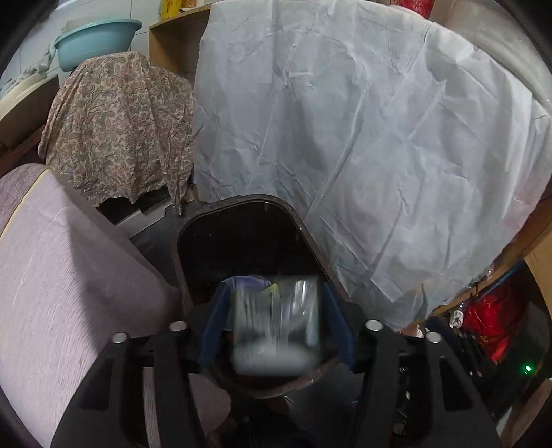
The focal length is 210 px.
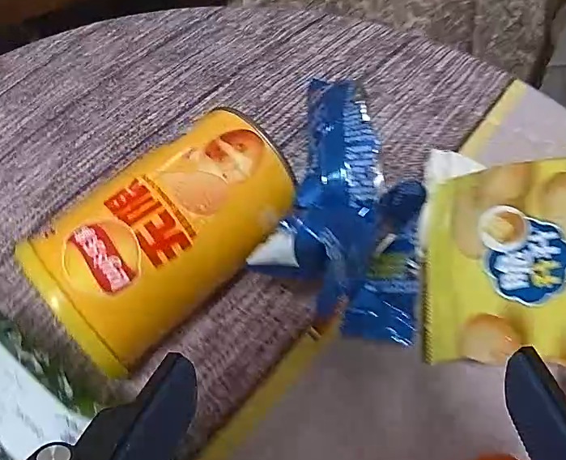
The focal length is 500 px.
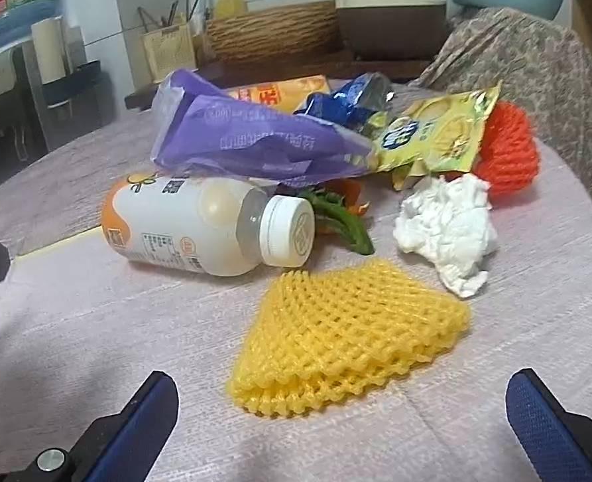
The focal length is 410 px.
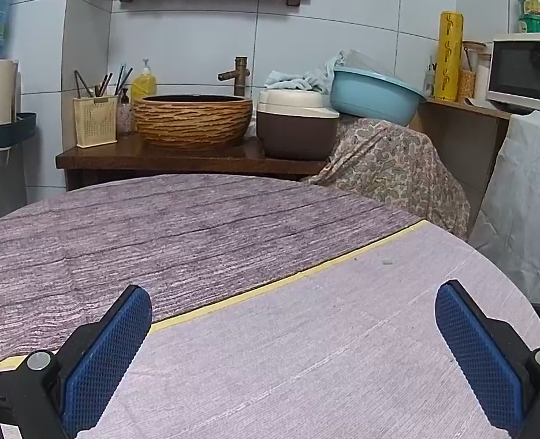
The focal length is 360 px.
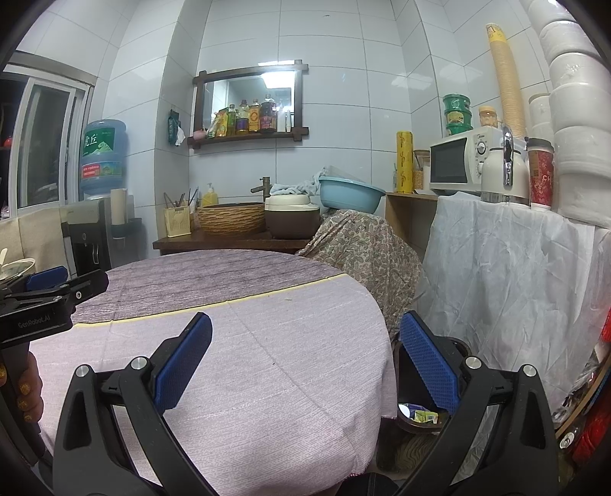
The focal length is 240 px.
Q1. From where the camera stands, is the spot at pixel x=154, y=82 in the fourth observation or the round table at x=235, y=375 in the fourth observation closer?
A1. the round table at x=235, y=375 in the fourth observation

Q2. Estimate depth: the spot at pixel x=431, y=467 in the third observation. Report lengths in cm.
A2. 13.4 cm

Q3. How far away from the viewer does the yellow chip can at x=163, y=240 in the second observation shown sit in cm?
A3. 18.3 cm

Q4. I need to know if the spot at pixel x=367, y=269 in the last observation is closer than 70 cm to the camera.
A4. no

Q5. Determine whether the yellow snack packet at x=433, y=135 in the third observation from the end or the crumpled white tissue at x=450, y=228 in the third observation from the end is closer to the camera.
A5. the crumpled white tissue

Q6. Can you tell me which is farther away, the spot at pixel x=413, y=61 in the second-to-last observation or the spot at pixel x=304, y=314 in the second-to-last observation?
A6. the spot at pixel x=413, y=61 in the second-to-last observation

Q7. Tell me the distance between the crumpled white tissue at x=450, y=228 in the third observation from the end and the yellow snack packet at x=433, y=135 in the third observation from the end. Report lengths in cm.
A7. 10.5 cm

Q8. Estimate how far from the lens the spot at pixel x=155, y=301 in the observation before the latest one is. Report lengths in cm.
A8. 35.0 cm

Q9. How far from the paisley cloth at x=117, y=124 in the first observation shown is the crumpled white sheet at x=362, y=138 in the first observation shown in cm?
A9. 66.8 cm

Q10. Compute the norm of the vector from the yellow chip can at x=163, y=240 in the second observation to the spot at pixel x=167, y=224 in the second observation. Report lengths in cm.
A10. 0.6 cm

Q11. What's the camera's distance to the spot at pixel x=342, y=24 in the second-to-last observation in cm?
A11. 124.1 cm

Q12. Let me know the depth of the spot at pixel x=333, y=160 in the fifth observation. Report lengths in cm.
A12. 137.0 cm

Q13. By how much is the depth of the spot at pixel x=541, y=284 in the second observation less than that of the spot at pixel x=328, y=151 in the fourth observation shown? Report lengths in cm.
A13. 79.4 cm

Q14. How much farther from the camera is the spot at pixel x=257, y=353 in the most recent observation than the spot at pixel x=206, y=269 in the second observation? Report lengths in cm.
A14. 10.3 cm

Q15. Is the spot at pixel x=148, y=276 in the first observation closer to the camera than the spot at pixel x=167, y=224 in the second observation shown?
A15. no

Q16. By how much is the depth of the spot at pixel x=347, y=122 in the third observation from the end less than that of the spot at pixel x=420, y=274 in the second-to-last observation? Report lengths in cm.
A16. 7.8 cm

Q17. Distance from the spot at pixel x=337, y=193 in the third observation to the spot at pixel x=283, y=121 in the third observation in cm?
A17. 6.5 cm

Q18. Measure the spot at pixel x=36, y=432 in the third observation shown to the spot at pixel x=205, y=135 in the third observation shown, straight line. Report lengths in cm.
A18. 19.3 cm

